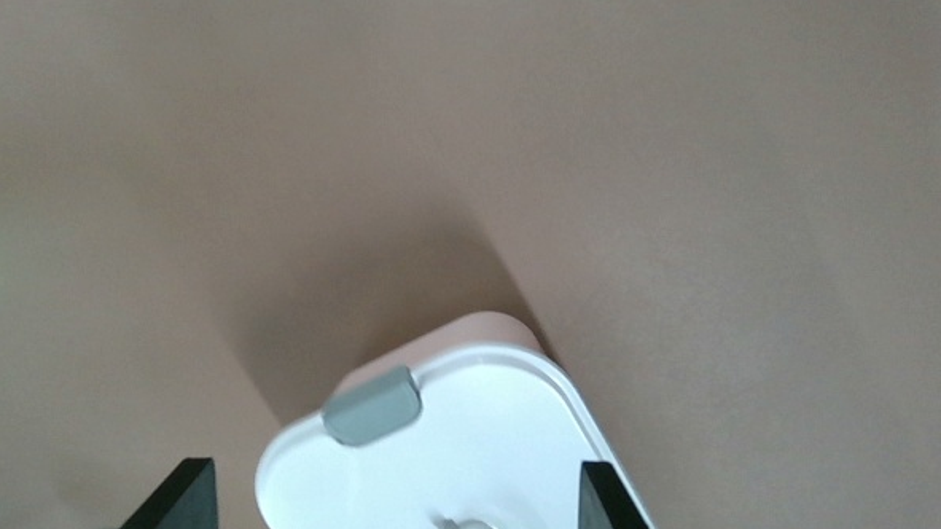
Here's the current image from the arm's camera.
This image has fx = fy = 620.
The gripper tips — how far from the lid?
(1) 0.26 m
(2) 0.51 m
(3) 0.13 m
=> (1)
